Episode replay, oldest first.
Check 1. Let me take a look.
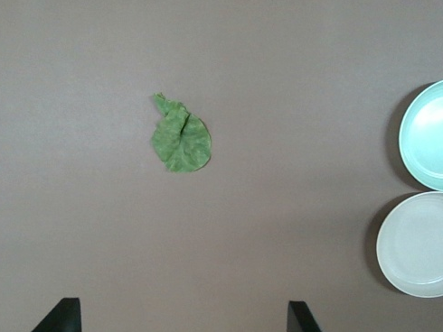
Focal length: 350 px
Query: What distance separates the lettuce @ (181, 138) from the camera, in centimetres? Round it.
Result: 63 centimetres
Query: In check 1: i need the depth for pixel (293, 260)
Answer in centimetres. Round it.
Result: 66 centimetres
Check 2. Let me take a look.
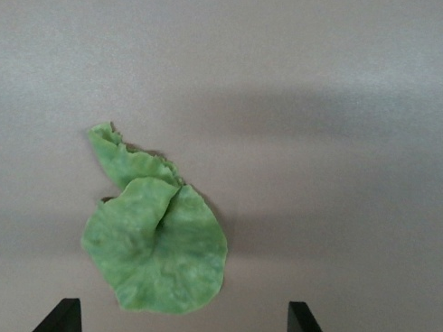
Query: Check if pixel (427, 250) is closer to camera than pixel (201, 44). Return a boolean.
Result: false
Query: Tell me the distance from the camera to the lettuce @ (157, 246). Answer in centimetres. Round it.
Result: 25 centimetres
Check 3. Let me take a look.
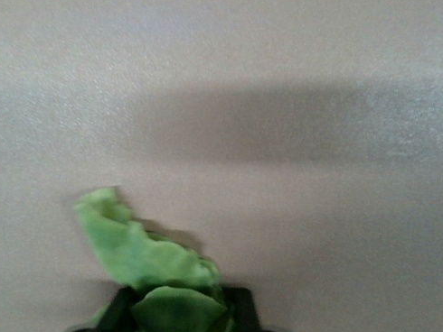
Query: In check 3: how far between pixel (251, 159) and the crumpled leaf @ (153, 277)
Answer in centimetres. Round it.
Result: 6 centimetres
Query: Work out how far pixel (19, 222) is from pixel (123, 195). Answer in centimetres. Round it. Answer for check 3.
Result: 5 centimetres
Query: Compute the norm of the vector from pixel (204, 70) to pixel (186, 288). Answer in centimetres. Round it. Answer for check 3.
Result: 9 centimetres
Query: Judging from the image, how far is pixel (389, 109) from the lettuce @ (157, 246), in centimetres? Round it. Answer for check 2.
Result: 19 centimetres
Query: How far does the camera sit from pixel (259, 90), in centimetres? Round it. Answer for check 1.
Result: 63 centimetres
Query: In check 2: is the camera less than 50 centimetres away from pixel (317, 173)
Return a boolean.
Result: true
